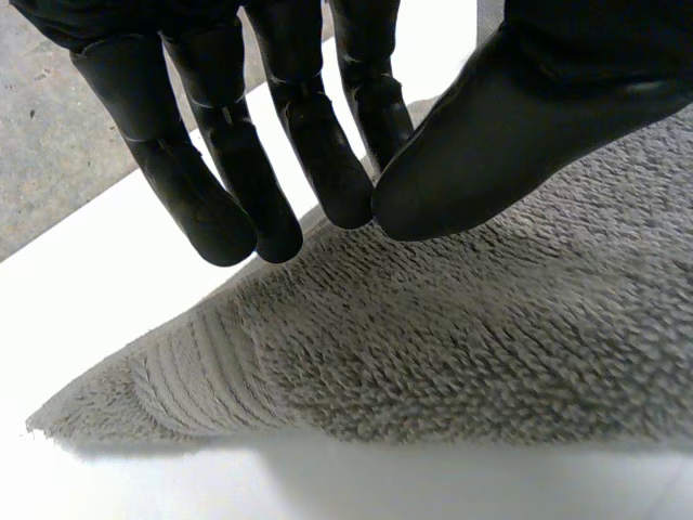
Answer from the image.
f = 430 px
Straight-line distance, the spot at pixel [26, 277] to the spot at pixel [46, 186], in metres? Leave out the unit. 0.139
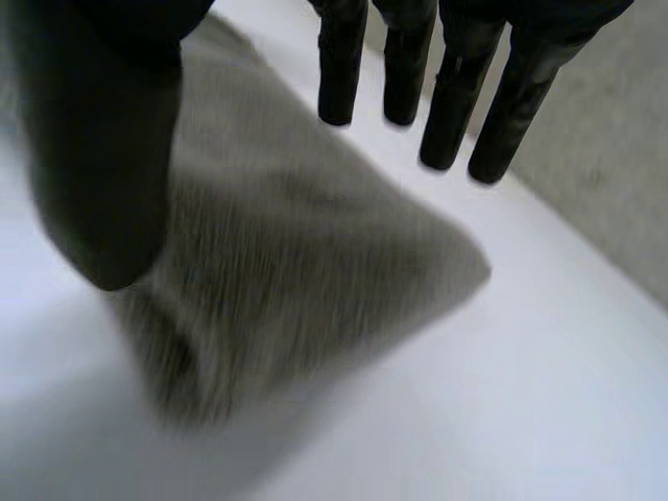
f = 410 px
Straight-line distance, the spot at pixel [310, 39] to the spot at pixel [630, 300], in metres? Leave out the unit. 0.570
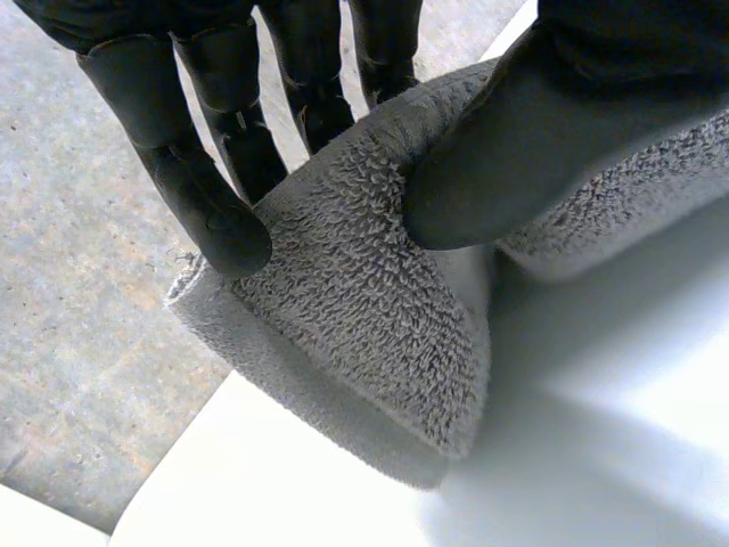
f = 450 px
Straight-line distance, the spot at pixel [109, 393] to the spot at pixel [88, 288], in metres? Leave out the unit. 0.133
